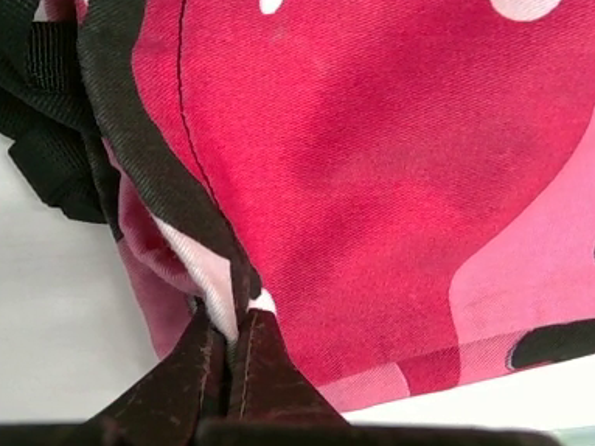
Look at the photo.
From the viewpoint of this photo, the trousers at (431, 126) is 16 cm away.
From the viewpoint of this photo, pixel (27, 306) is 18 cm away.
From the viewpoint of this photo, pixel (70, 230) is 17 cm away.
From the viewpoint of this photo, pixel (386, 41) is 15 cm away.
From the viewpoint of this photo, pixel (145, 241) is 15 cm away.
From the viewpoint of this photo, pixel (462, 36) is 16 cm away.
